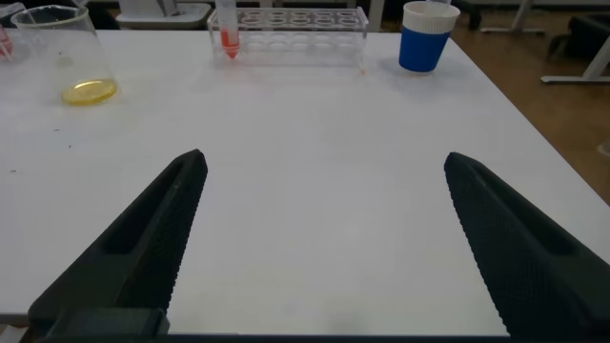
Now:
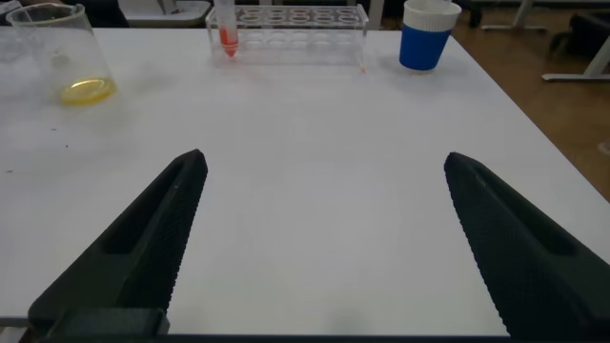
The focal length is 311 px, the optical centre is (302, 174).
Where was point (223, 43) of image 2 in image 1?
[224, 45]
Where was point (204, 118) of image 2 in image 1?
[205, 119]
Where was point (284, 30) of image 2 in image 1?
[285, 32]
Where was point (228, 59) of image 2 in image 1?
[229, 61]
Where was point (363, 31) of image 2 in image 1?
[363, 34]
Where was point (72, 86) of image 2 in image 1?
[75, 87]
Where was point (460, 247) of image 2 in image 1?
[459, 246]
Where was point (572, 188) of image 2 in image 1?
[569, 188]
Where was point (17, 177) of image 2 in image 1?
[21, 177]
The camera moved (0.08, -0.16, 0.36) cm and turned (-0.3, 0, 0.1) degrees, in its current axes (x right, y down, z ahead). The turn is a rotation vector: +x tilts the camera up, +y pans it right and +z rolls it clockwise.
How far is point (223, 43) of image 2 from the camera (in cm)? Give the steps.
In image 1: (224, 45)
Lens distortion: small
Corrected for the turn = (224, 45) rotated by (0.3, 0, -0.1) degrees = (224, 43)
Shift in x = 224 - 223 = 1 px, too small to triangulate
Depth by eye ≈ 47.9 cm
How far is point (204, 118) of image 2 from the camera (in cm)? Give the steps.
In image 1: (205, 119)
Lens distortion: small
Corrected for the turn = (205, 119) rotated by (0.3, 0, -0.1) degrees = (205, 117)
Shift in x = 205 - 204 = 1 px, too small to triangulate
Depth by eye ≈ 39.4 cm
